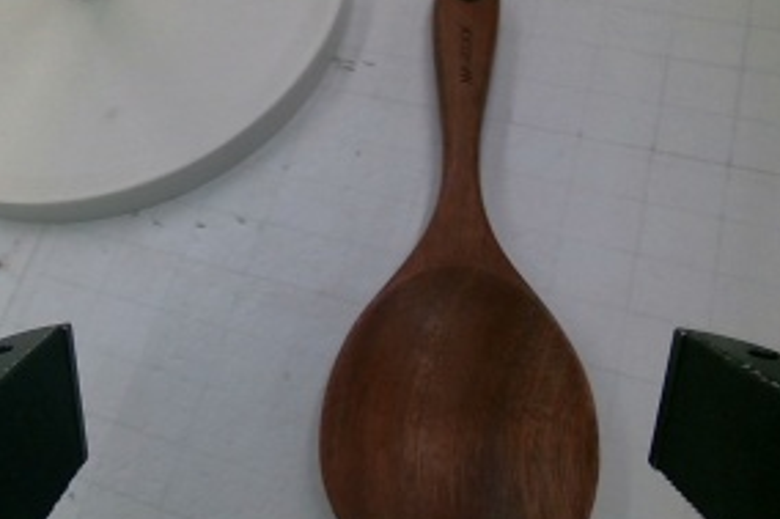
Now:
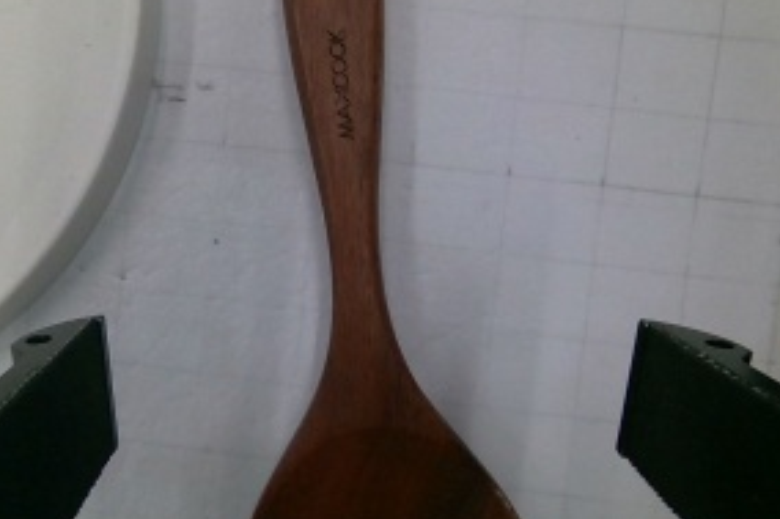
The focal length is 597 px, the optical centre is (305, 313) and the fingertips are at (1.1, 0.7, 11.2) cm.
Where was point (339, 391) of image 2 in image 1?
[437, 235]
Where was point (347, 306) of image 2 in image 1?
[453, 181]
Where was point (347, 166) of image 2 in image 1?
[463, 98]
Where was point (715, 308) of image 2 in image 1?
[748, 245]
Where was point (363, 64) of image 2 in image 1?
[482, 45]
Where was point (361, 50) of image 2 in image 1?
[481, 38]
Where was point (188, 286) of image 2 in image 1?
[331, 179]
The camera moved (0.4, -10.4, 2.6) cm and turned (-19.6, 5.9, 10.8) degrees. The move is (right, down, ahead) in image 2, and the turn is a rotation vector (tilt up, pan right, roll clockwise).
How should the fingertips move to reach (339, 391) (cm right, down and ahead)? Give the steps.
In image 1: (437, 235)
Lens distortion: small
Without the rotation = (437, 235) rotated by (19.6, -5.9, -10.8) degrees = (346, -8)
Parallax in y = -8 - 391 = -399 px
Pixels from centre = -8 - 313 = -321 px
Depth = (focal length * move down - pixels from centre * move ahead) / parallax = (597 * (-10.4) - (-321) * 2.6) / (-399) = (-6208.8 - (-834.6)) / (-399) = -5374.2 / (-399) = 13.5 cm
Right of the camera = (x - centre x) * depth / focal length = (339 - 305) * 13.5 / 597 = 0.8 cm
Down from the camera = (y - centre y) * depth / focal length = (391 - 313) * 13.5 / 597 = 1.8 cm
Offset = (right, down, depth) - fingertips = (0.8, 1.8, 13.5) - (1.1, 0.7, 11.2) = (-0.3, 1.1, 2.3) cm
Would the fingertips close on that exact spot? no
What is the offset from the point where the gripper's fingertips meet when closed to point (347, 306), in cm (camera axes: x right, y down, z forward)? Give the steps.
In image 1: (453, 181)
Lens distortion: small
Without the rotation = (453, 181) rotated by (19.6, -5.9, -10.8) degrees = (355, -80)
Parallax in y = -80 - 306 = -386 px
Pixels from centre = -80 - 313 = -393 px
Depth = (focal length * move down - pixels from centre * move ahead) / parallax = (597 * (-10.4) - (-393) * 2.6) / (-386) = (-6208.8 - (-1021.8)) / (-386) = -5187 / (-386) = 13.4 cm
Right of the camera = (x - centre x) * depth / focal length = (347 - 305) * 13.4 / 597 = 0.9 cm
Down from the camera = (y - centre y) * depth / focal length = (306 - 313) * 13.4 / 597 = -0.2 cm
Offset = (right, down, depth) - fingertips = (0.9, -0.2, 13.4) - (1.1, 0.7, 11.2) = (-0.2, -0.9, 2.2) cm
Would the fingertips close on that exact spot? no
